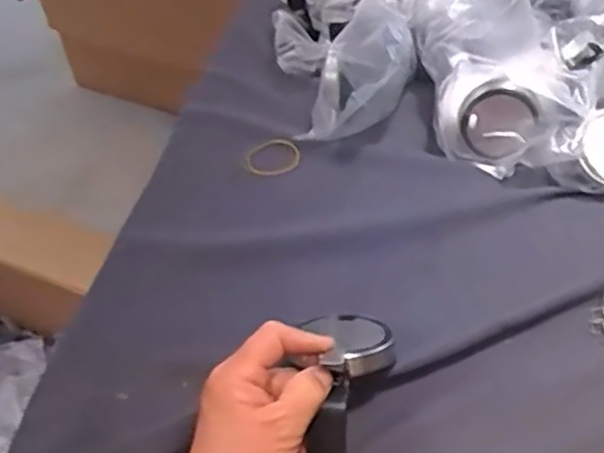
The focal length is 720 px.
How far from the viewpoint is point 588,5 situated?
0.673 metres

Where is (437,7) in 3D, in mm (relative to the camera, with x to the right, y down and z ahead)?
(133, -215, 692)

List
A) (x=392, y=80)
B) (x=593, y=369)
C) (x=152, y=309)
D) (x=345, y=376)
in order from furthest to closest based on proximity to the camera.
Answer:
(x=392, y=80) → (x=152, y=309) → (x=593, y=369) → (x=345, y=376)

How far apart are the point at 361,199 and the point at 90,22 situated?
110.5cm

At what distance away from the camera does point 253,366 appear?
41.9 centimetres

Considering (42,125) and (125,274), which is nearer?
(125,274)

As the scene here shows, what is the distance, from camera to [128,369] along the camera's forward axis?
0.519m

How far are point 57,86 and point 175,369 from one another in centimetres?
123.5

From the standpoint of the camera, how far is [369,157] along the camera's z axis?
64.5cm

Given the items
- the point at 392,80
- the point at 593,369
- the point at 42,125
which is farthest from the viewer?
the point at 42,125

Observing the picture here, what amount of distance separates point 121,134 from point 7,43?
39.8 centimetres

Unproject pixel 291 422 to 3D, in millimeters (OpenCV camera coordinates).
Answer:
(-6, 108, 401)

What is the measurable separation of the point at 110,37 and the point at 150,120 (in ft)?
0.656

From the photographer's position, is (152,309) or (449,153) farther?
(449,153)

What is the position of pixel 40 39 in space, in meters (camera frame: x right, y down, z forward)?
(-0.569, -0.408, 1.592)

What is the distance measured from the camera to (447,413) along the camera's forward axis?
1.508 ft

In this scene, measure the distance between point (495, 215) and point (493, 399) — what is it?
0.559ft

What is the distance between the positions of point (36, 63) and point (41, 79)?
37 mm

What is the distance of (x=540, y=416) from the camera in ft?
1.494

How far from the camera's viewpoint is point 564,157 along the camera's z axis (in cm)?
58.7

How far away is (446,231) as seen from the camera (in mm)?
570

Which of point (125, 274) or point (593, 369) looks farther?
point (125, 274)

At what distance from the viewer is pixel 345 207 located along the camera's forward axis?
1.949ft
